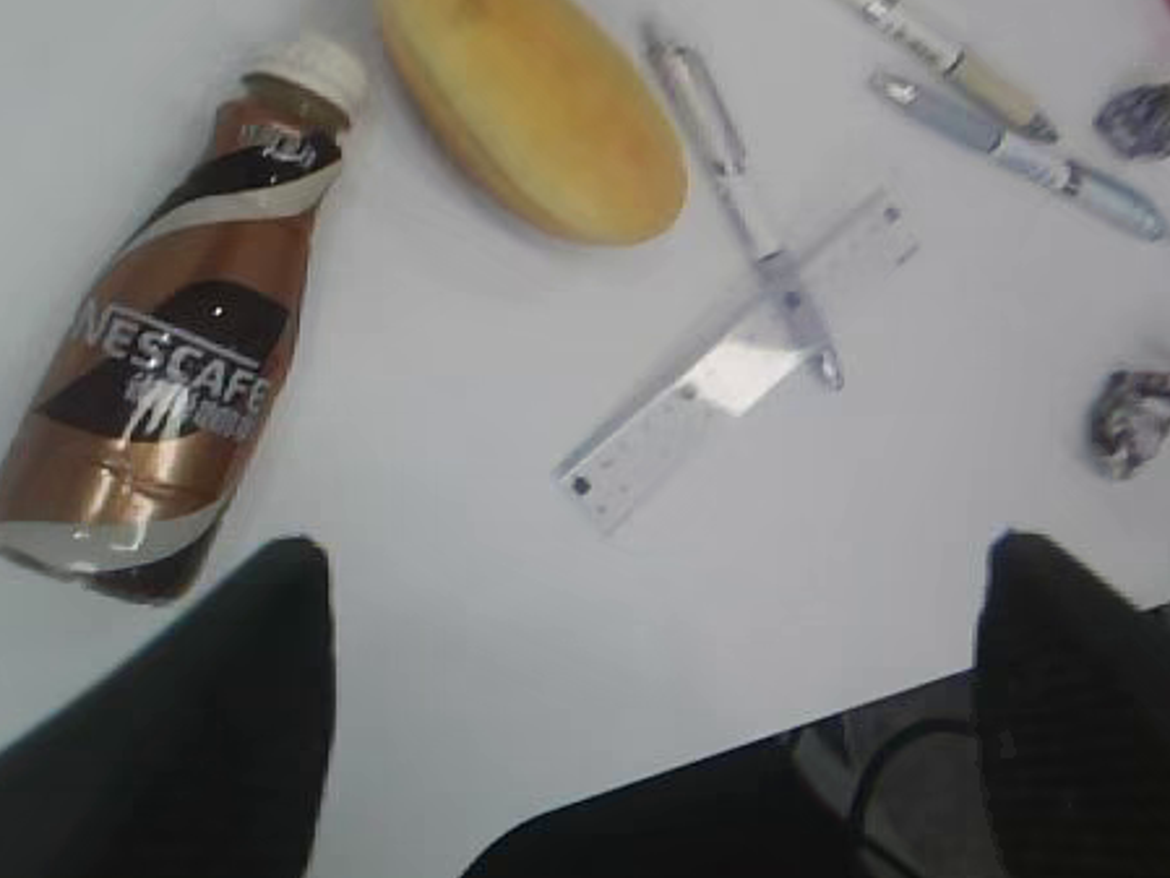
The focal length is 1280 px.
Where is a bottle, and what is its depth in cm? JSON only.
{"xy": [139, 436], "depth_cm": 32.6}
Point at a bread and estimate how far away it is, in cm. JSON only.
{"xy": [519, 84], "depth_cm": 36.6}
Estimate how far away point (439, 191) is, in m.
0.416
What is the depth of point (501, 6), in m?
0.365
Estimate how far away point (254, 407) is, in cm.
34.6
